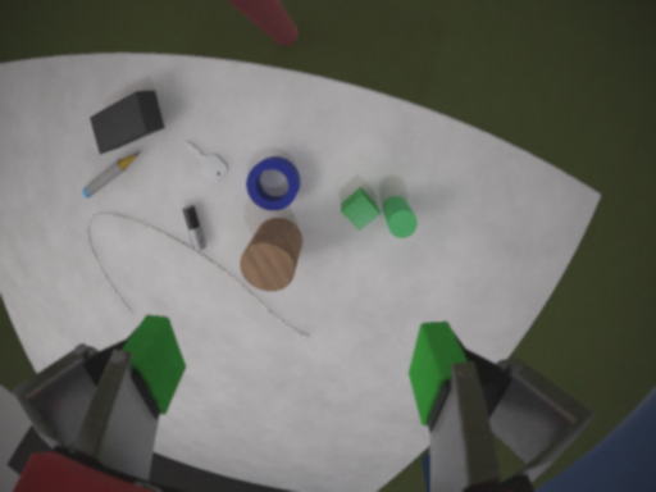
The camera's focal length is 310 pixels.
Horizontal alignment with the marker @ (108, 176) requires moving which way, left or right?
Left.
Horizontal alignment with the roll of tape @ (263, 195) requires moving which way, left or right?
Left.
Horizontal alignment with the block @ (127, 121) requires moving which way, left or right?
Left.
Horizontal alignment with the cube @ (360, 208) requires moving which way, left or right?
Right.
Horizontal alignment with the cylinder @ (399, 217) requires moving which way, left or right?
Right.
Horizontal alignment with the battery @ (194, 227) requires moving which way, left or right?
Left.
